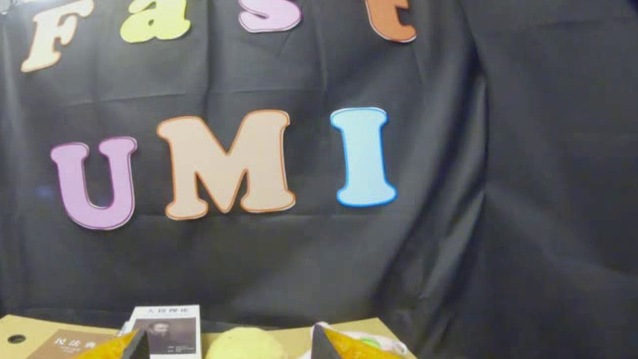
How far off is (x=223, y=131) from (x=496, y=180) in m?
0.900

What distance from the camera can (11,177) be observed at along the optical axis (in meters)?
0.768

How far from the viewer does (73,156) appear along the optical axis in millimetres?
849

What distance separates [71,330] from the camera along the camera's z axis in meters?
0.580

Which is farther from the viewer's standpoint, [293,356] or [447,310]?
[447,310]

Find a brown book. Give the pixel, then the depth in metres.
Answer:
(66,350), 0.477 metres

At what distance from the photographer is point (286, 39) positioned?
3.152 feet

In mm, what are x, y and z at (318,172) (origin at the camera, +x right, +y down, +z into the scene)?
(0, -25, 965)

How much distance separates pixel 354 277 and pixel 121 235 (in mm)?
750

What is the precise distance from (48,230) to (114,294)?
0.352 metres

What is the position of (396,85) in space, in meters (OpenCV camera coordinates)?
(0.266, -0.345, 1.004)

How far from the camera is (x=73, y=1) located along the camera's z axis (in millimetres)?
854

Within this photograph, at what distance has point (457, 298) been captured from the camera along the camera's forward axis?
982 mm

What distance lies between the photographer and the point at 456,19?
102.7 centimetres

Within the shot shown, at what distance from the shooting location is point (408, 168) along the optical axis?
99.5cm

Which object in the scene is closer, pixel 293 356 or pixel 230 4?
pixel 293 356

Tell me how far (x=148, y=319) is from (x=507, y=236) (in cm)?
105.6
